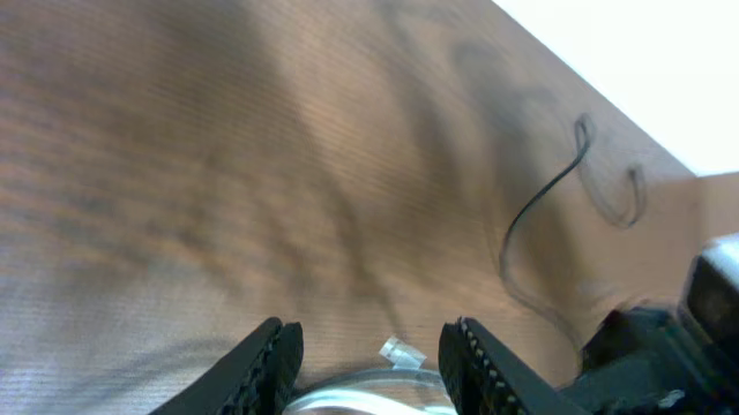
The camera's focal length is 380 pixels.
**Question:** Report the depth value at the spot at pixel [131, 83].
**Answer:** 21.0 cm

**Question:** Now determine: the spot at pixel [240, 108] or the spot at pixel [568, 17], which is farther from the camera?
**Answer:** the spot at pixel [568, 17]

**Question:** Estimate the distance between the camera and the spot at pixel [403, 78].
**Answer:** 33.6 cm

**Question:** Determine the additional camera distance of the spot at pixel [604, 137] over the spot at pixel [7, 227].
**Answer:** 39.6 cm

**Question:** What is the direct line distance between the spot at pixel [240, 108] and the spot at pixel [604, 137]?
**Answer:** 55.2 cm

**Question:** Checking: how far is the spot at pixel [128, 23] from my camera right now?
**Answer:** 21.2 cm

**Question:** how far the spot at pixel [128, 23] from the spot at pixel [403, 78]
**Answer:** 20.8 cm

